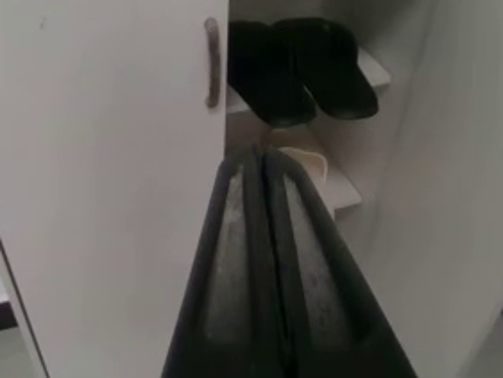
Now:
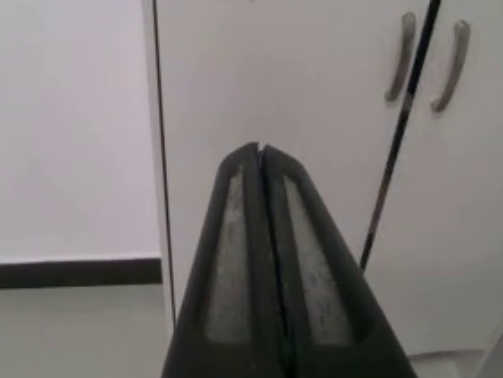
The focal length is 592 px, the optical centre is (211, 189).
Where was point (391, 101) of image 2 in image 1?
[213, 106]
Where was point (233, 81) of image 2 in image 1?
[40, 112]
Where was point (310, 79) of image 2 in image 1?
[124, 98]
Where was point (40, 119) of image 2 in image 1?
out of view
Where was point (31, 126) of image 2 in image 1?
out of view
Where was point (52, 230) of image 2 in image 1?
out of view
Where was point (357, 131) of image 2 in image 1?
[186, 143]
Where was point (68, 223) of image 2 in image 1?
out of view
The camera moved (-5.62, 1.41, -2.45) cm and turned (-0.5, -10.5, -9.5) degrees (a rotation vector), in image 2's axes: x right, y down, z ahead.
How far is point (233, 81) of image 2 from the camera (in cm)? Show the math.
Same point in image 1: (40, 112)
Lens distortion: small
Corrected for the turn = (40, 112) rotated by (0.5, 10.5, 9.5) degrees = (167, 92)
Shift in x = 167 - 233 = -66 px
Pixels from centre = 167 - 211 = -44 px
Depth = (focal length * move right - pixels from centre * move ahead) / shift = (592 * (-5.62) - (-44) * (-2.45)) / (-66) = (-3327.04 - 107.8) / (-66) = -3434.84 / (-66) = 52.0 cm
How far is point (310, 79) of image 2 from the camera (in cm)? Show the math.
Same point in image 1: (124, 98)
Lens distortion: small
Corrected for the turn = (124, 98) rotated by (0.5, 10.5, 9.5) degrees = (249, 89)
Shift in x = 249 - 310 = -61 px
Pixels from centre = 249 - 211 = 38 px
Depth = (focal length * move right - pixels from centre * move ahead) / shift = (592 * (-5.62) - 38 * (-2.45)) / (-61) = (-3327.04 - (-93.1)) / (-61) = -3233.94 / (-61) = 53.0 cm
